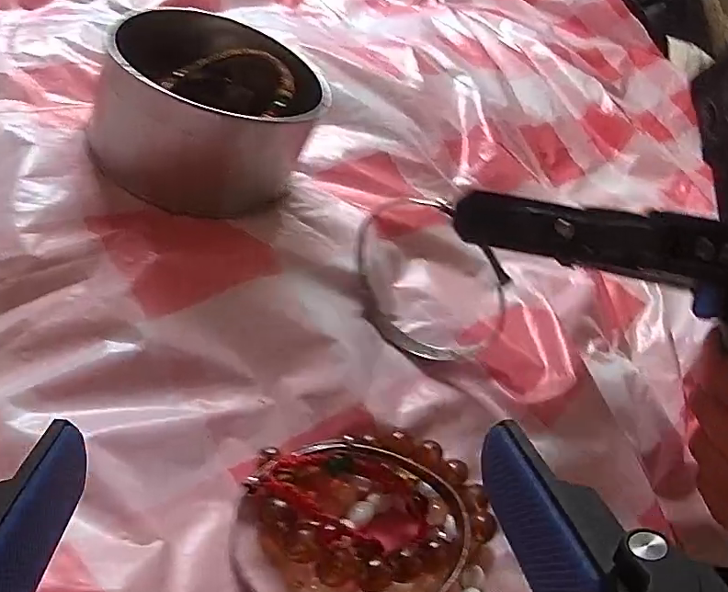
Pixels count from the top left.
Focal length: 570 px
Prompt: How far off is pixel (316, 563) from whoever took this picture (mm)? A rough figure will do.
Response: 147 mm

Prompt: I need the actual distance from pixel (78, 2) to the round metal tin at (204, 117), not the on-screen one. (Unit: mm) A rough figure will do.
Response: 185 mm

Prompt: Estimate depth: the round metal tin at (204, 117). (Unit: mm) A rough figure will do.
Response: 188 mm

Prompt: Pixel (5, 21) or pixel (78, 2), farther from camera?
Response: pixel (78, 2)

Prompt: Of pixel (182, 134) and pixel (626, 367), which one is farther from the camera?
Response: pixel (626, 367)

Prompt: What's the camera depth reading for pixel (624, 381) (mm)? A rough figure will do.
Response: 255 mm

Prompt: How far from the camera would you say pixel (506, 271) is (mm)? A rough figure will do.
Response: 288 mm

